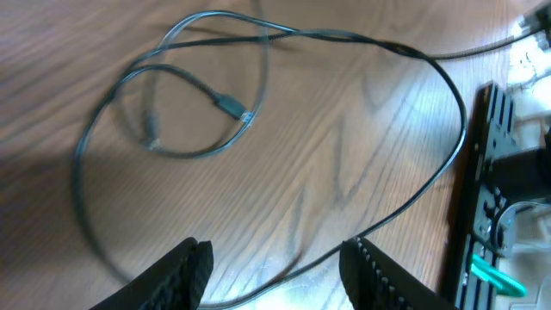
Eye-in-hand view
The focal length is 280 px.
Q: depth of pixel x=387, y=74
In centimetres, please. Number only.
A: 40.7
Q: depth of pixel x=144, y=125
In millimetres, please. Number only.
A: 248
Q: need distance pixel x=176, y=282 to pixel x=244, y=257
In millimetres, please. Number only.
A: 182
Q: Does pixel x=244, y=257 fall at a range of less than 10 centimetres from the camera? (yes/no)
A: No
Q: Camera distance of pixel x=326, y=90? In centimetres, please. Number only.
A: 34.9
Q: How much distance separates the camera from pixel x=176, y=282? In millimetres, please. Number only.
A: 75
